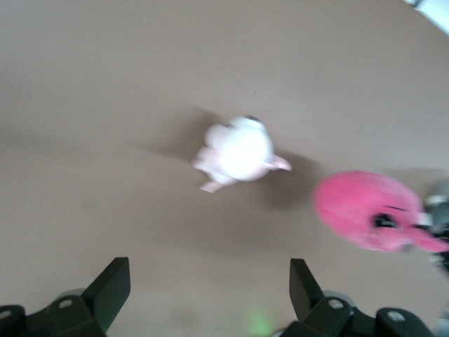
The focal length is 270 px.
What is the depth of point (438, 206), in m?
0.789
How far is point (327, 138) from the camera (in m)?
0.684
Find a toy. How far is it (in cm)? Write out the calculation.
Pixel: (237, 154)
Opposite edges: (229, 122), (246, 181)
Size in the image = sqrt((246 - 229)^2 + (181 - 122)^2) = 61 px
Actual size: about 10.8 cm
Distance from the camera = focal length * actual size / size in the image = 270 * 10.8 / 61 = 47.8 cm
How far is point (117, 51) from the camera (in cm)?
49.7
